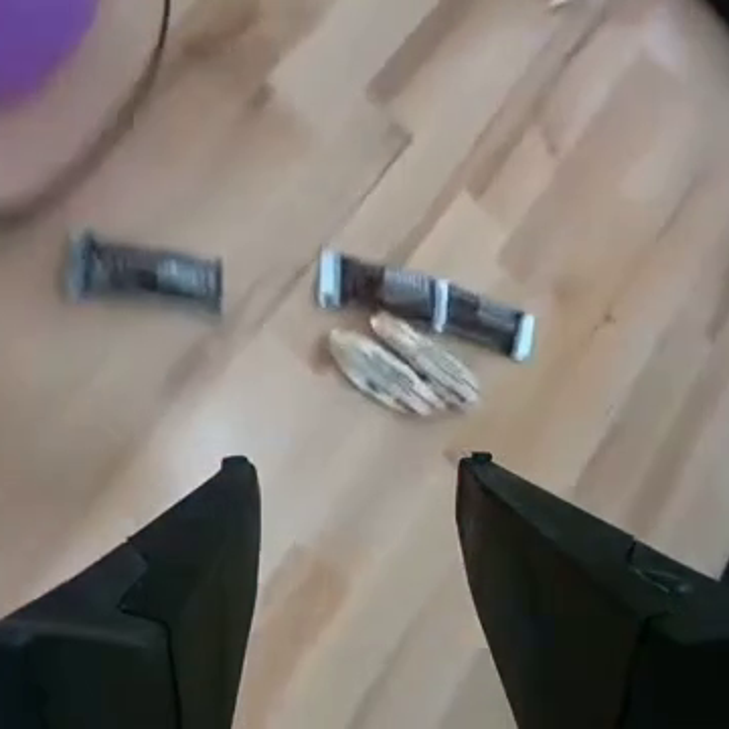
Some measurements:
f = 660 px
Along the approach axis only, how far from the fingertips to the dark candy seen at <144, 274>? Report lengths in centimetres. It's 23.3 cm.
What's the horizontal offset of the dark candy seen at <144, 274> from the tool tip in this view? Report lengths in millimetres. Best guess: 91 mm left.
